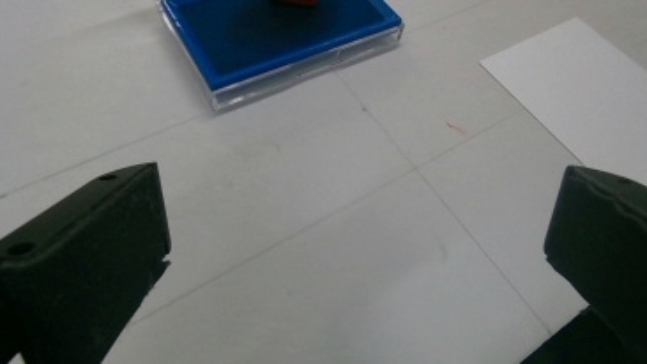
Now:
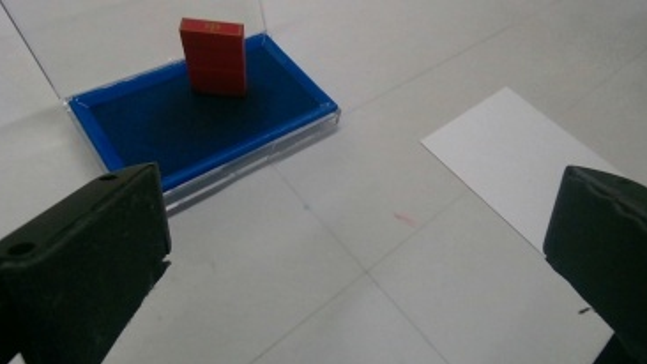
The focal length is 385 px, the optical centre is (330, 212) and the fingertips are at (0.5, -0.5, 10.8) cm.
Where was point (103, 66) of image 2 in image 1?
out of view
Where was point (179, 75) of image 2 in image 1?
out of view
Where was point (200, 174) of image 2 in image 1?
[269, 69]
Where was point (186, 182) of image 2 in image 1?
[256, 76]
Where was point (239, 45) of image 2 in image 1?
out of view
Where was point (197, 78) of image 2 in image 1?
out of view
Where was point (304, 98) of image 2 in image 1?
[371, 10]
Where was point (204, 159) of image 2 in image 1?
[273, 58]
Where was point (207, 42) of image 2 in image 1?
out of view
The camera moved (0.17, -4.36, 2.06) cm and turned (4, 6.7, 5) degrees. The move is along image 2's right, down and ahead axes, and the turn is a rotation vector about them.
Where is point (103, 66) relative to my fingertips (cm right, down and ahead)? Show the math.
Match in image 1: out of view, so can't triangulate
Depth ≈ 25.2 cm
Right of the camera ≈ -15.0 cm
Down from the camera ≈ -9.7 cm
From the fingertips = (right, down, depth) − fingertips = (-15.0, -9.7, 25.2) − (0.5, -0.5, 10.8) = (-15.5, -9.2, 14.4) cm
Between the fingers? no
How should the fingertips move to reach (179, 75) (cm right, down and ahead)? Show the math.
Match in image 1: out of view, so can't triangulate
Depth ≈ 23.7 cm
Right of the camera = (x − centre x) × depth ÷ focal length = (179 − 330) × 23.7 ÷ 385 = -9.3 cm
Down from the camera = (y − centre y) × depth ÷ focal length = (75 − 212) × 23.7 ÷ 385 = -8.4 cm
From the fingertips = (right, down, depth) − fingertips = (-9.3, -8.4, 23.7) − (0.5, -0.5, 10.8) = (-9.8, -7.9, 12.9) cm
Between the fingers? no
